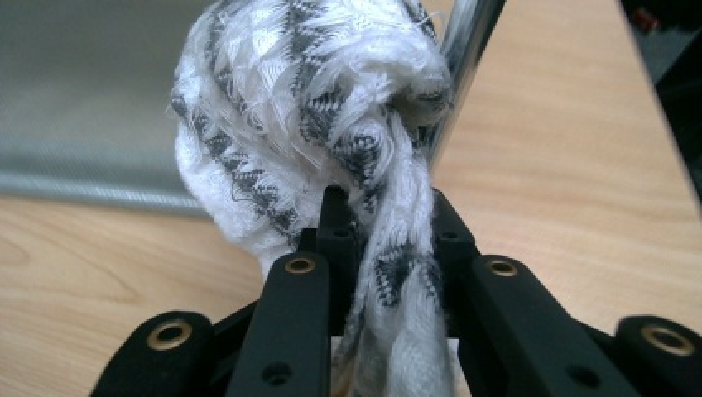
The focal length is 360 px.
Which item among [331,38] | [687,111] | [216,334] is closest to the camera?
[216,334]

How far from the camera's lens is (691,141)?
1032 millimetres

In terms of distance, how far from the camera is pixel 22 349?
11.9 cm

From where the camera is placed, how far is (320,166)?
0.094m

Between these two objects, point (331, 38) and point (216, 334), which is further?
point (331, 38)

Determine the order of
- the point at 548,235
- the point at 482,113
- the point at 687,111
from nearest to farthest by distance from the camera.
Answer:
the point at 548,235
the point at 482,113
the point at 687,111

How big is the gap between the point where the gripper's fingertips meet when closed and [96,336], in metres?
0.104

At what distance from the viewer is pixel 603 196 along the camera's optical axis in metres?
0.175

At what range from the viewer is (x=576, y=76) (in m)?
0.235

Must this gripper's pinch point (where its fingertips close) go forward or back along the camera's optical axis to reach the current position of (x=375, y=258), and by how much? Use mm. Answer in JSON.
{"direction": "back", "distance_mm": 32}

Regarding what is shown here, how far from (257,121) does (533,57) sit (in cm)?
22.8

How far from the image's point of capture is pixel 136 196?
0.517 ft

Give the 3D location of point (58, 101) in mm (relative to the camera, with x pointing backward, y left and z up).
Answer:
(-190, 155, 52)

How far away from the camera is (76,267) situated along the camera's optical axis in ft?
0.450

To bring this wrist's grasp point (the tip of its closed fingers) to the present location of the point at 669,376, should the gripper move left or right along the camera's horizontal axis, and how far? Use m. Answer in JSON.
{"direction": "right", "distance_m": 0.037}

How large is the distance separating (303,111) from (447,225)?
0.044 metres

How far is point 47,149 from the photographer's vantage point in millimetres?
170

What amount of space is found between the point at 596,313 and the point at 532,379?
11.6 cm

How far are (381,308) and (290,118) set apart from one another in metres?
0.049

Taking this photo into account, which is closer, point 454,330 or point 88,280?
point 454,330

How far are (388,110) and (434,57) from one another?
0.052 ft

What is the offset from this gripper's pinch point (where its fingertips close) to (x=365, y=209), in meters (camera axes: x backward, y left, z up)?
(0.023, 0.005, 0.006)

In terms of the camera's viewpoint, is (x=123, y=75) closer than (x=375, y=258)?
No

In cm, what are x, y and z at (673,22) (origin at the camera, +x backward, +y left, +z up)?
(-150.2, -135.7, 74.5)

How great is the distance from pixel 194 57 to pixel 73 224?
0.097m

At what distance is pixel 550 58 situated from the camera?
0.245 meters

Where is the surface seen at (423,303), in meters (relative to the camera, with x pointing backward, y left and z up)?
(-0.074, -0.015, -0.021)
